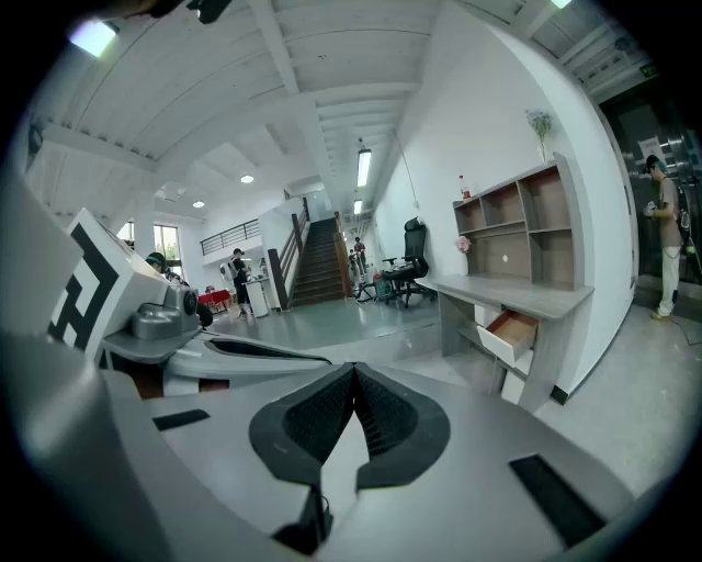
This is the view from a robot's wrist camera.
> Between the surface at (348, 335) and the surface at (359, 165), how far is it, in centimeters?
246 cm
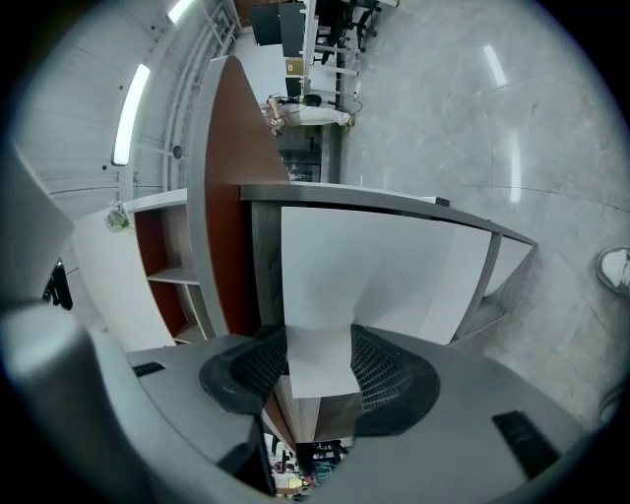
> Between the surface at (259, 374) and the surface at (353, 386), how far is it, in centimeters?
12 cm
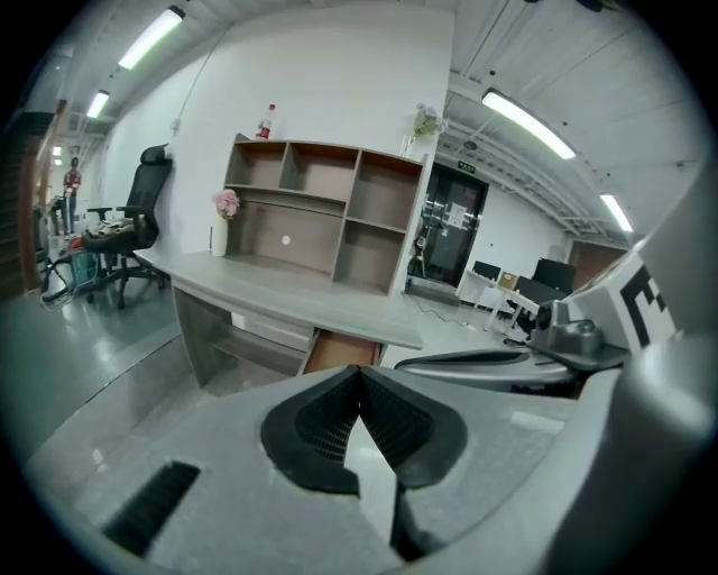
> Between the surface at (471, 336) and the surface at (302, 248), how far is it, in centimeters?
256 cm
